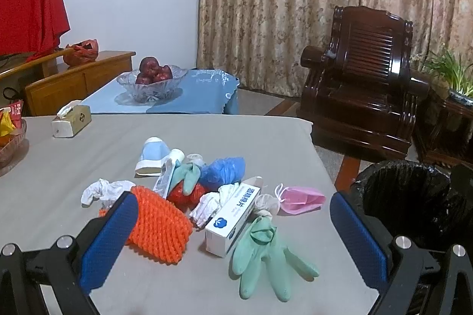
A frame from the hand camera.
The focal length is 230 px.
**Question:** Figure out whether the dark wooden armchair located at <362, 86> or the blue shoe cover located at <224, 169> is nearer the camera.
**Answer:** blue shoe cover

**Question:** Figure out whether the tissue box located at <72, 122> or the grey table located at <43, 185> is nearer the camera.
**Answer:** grey table

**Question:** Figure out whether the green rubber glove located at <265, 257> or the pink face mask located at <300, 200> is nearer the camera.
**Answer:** green rubber glove

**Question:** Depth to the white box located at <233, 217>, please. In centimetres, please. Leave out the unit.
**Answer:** 29

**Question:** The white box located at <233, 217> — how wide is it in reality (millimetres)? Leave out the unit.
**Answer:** 37

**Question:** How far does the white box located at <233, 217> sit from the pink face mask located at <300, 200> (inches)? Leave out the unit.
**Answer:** 5

